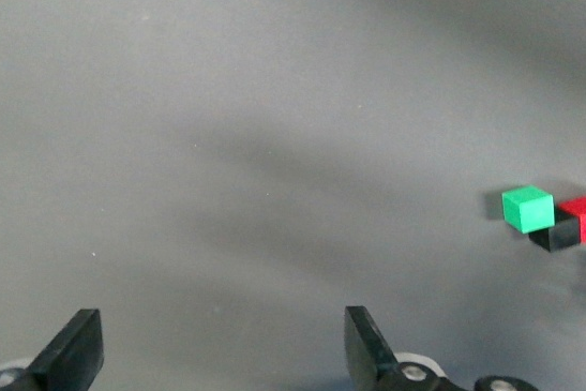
Input: How much reach is still needed along the approach axis to get level with the green cube in cm? Answer in JSON.
Output: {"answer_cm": 27.7}
Input: Is the target, the green cube, left or right of where the fingers are? Answer in JSON.
Output: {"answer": "right"}
Input: how far up or down should you move the gripper, in its own frame, to line up on the green cube in cm? Answer in JSON. Use signs: + is down.
Output: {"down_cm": -0.8}
